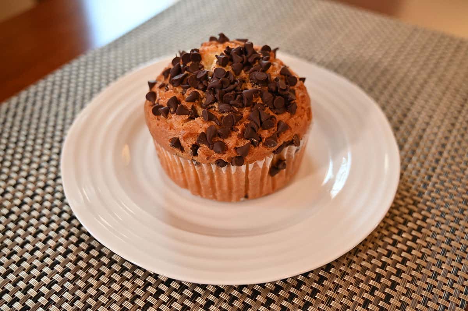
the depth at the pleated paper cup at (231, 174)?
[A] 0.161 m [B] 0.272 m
[B] 0.272 m
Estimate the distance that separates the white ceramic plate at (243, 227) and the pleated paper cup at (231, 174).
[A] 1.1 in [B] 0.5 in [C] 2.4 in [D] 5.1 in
[A] 1.1 in
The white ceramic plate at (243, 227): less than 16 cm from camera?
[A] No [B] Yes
[A] No
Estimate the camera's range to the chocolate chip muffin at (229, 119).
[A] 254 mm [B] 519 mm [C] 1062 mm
[A] 254 mm
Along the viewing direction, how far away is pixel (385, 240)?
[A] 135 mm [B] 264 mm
[B] 264 mm
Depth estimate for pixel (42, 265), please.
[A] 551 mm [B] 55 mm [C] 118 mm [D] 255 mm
[D] 255 mm
